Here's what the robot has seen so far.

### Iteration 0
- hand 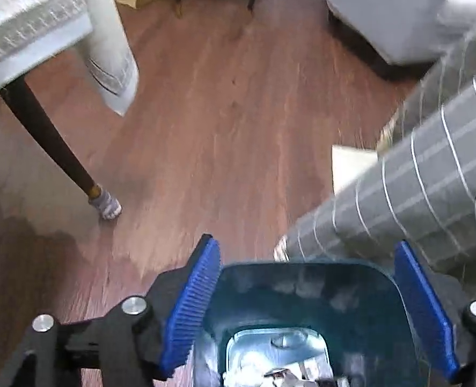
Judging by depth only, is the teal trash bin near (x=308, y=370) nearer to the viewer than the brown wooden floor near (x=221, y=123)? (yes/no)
yes

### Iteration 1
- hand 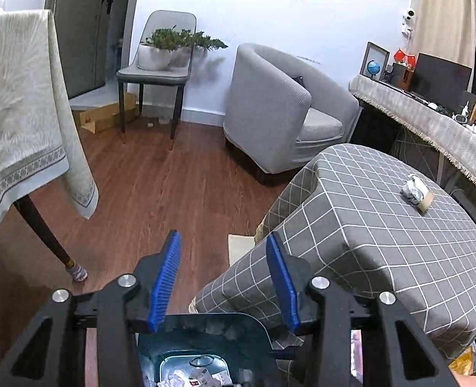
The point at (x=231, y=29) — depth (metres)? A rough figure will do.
1.32 m

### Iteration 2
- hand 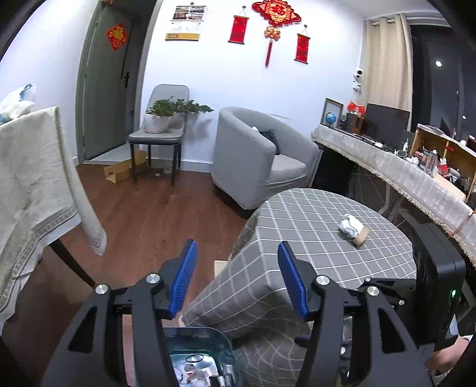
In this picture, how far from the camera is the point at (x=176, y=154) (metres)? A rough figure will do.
1.23 m
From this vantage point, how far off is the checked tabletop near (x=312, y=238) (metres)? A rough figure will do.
0.32 m
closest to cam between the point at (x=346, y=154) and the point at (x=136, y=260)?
the point at (x=136, y=260)
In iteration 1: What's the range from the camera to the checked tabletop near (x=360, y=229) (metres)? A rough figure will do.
0.26 m

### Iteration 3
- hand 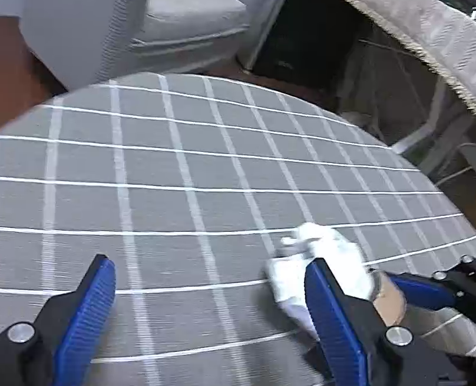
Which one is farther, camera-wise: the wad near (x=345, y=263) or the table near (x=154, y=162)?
the table
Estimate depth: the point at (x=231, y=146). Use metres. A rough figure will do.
0.26 m
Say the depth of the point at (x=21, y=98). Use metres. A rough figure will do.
0.90 m
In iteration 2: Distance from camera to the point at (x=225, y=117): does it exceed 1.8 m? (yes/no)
no
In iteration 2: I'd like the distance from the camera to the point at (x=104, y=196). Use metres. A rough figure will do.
1.12 m
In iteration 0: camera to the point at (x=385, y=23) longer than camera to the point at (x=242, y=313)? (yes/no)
yes
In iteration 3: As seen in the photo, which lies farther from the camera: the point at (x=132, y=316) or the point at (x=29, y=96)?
the point at (x=29, y=96)
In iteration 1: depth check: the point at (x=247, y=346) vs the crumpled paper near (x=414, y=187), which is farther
the point at (x=247, y=346)
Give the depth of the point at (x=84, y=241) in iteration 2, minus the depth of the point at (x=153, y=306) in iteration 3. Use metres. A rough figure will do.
0.58 m
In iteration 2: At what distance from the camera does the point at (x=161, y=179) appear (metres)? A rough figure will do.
1.50 m
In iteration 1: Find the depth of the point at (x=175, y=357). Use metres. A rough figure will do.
0.50 m
